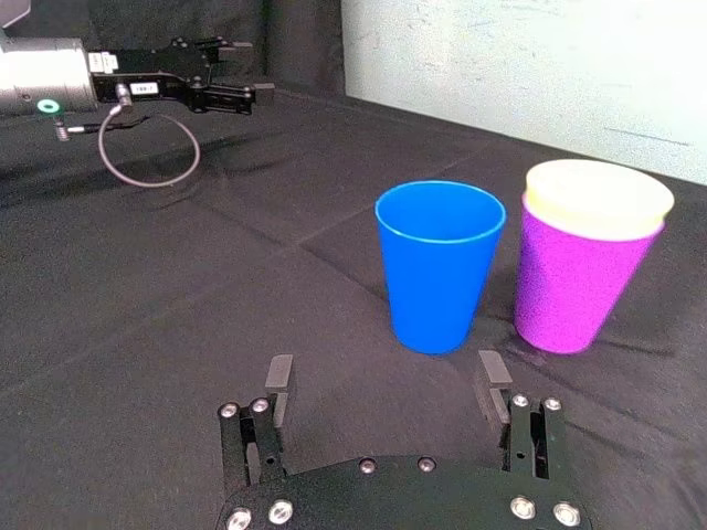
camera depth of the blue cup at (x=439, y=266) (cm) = 20.0
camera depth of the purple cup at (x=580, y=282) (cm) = 20.6
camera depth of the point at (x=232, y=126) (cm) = 59.6
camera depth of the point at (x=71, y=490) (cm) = 18.9
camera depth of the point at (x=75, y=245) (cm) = 35.4
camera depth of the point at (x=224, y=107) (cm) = 39.2
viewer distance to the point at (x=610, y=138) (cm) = 68.7
